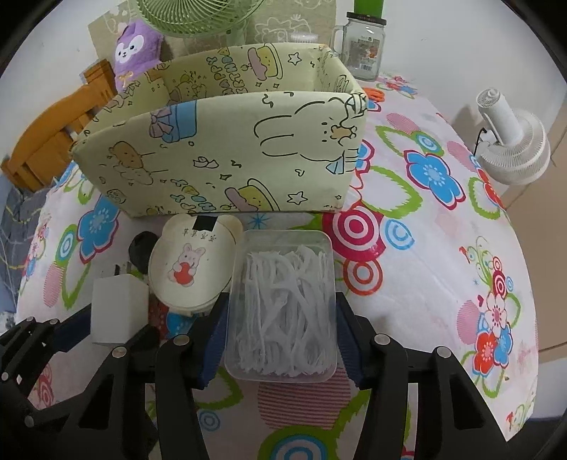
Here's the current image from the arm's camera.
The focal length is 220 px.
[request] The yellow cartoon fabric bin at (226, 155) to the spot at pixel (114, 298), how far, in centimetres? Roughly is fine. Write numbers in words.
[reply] Twelve centimetres
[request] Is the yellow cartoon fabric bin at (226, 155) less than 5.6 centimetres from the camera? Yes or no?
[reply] No
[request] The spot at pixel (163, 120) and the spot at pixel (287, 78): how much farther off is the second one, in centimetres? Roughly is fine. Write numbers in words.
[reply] Ten centimetres
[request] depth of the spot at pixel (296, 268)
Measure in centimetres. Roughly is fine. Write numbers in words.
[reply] Thirteen centimetres
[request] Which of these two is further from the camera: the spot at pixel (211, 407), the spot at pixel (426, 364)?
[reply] The spot at pixel (211, 407)
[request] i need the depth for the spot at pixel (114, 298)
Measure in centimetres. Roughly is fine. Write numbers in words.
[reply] Eleven centimetres
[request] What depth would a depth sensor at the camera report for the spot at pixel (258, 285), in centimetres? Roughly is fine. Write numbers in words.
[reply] Thirteen centimetres
